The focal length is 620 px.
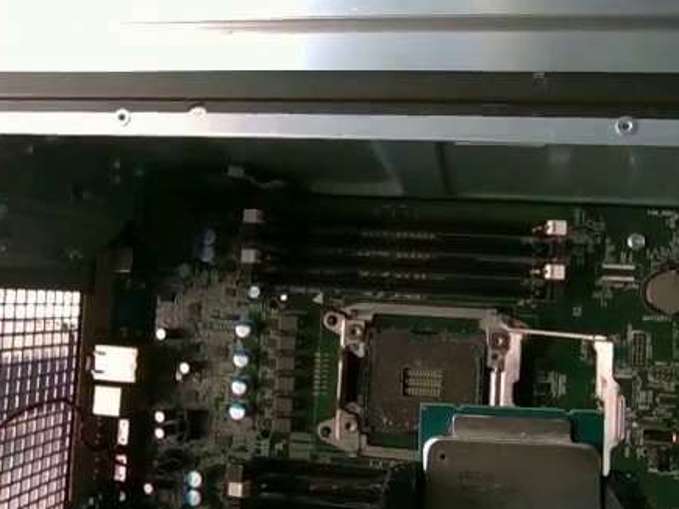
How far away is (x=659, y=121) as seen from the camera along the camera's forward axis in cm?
14.8

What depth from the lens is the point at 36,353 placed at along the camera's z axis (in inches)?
10.78

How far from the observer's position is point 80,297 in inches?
11.91

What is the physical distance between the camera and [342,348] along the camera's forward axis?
30.5cm

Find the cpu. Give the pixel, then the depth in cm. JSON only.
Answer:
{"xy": [512, 503], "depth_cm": 14.5}

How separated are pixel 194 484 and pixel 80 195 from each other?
0.153m

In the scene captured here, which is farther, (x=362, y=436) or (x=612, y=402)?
(x=362, y=436)

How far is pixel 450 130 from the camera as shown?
0.523ft

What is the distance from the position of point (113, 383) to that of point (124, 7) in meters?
0.222

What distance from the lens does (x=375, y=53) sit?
0.337 meters

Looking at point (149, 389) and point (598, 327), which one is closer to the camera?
point (598, 327)

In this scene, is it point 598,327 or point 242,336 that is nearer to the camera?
point 598,327

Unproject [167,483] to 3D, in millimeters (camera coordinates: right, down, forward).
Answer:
(-87, 117, 321)

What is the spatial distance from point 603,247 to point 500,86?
16.1 centimetres

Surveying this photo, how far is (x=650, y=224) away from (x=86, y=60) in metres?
0.329

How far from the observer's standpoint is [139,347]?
12.11 inches

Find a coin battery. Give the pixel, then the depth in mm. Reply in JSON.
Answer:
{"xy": [665, 289], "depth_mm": 274}

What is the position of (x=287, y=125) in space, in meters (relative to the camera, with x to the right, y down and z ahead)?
(-0.014, -0.035, 0.169)

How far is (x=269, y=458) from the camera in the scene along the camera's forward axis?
1.022ft
